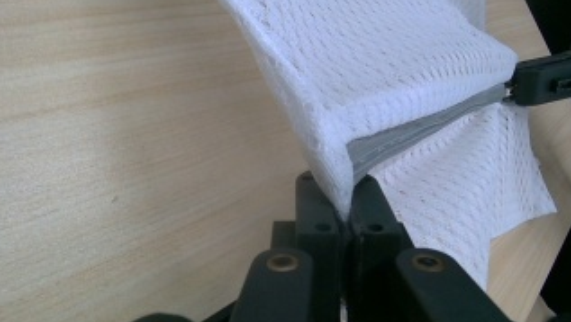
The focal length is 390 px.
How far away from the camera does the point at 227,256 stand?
0.14 meters

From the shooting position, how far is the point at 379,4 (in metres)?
0.22

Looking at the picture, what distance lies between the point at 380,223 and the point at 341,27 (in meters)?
0.13

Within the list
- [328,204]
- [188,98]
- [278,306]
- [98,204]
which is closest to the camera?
[278,306]

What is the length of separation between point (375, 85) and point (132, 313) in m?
0.13

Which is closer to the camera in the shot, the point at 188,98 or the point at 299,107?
the point at 299,107

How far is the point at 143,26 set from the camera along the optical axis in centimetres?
14.1

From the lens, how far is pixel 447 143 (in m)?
0.22

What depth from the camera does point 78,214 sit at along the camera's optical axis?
11.0 cm

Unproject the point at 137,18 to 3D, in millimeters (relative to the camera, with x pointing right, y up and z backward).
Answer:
(-52, 50, -140)

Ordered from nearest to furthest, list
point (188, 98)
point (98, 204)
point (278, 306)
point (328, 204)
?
point (278, 306), point (328, 204), point (98, 204), point (188, 98)

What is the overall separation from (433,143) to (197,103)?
132 mm

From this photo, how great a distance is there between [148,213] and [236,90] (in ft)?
0.20

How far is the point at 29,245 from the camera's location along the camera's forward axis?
0.333ft

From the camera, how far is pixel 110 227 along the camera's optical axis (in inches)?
4.51

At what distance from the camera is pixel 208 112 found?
147 mm

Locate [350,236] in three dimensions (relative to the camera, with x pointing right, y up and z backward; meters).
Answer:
(0.014, -0.017, -0.086)

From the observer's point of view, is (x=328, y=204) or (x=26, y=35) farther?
(x=26, y=35)

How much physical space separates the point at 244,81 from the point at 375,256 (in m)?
0.11

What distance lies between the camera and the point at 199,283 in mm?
126

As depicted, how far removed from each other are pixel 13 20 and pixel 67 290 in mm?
78

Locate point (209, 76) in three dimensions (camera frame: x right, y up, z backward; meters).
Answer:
(-0.029, 0.032, -0.153)
